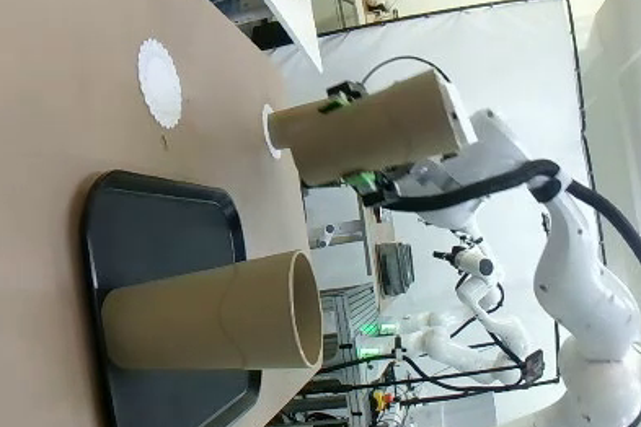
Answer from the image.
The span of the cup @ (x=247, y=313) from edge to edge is 71 mm.
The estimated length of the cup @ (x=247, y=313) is 167 mm.
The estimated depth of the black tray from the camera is 535 mm.
